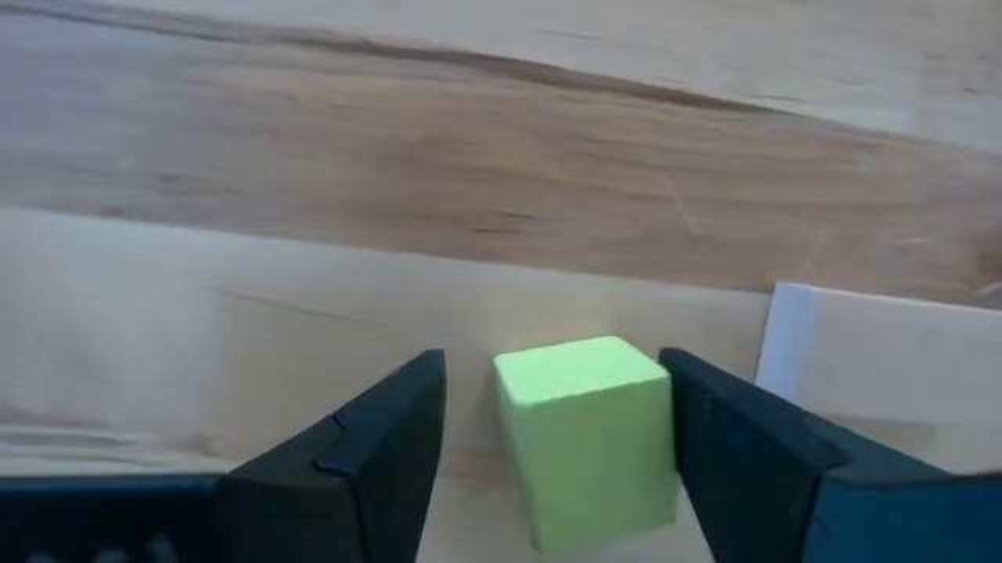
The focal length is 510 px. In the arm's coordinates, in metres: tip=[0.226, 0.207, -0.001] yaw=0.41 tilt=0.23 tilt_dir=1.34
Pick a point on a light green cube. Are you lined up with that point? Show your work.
Light green cube: pixel (586, 390)
Where the gripper would land: (559, 369)
Error right in the picture ~ 0.001 m
Error up in the picture ~ 0.002 m
Picture right, in the arm's axes = (cos(yaw), sin(yaw)) = (cos(0.41), sin(0.41)) = (0.917, 0.399)
Picture up, in the arm's axes = (-sin(yaw), cos(yaw)) = (-0.399, 0.917)
Move = error right * picture right + error up * picture up = 0.001 * (0.917, 0.399) + 0.002 * (-0.399, 0.917) = (0.000, 0.002) m
Target = tip + move = (0.226, 0.207) + (0.000, 0.002) = (0.226, 0.209) m
Length of the move = sqrt(0.000**2 + 0.002**2) = 0.002 m
Lined up (within 0.02 m)? 0.002 < 0.02, so yes
